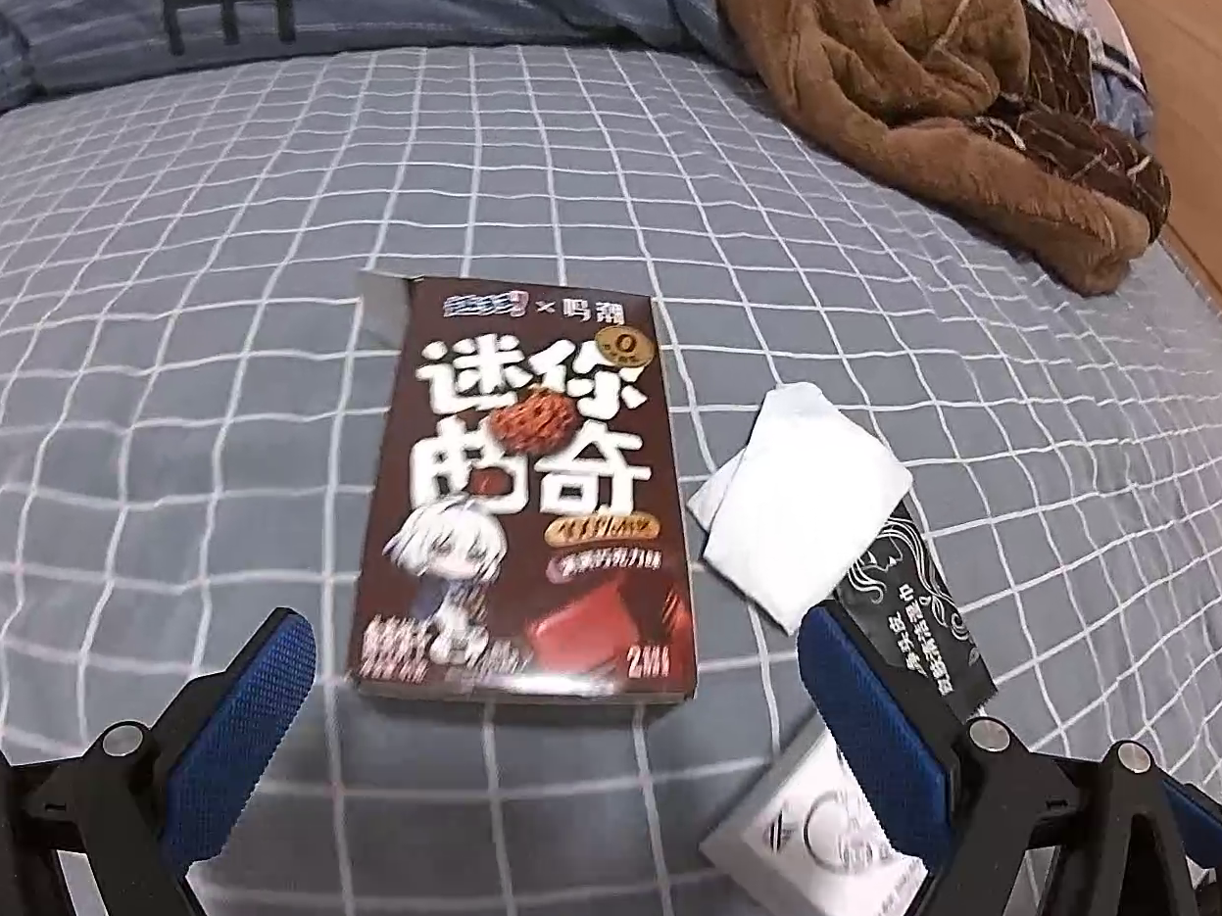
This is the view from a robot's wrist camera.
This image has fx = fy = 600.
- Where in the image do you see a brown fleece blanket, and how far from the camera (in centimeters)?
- (922,54), 43.0 centimeters
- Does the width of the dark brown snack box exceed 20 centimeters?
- no
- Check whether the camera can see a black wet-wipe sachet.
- yes
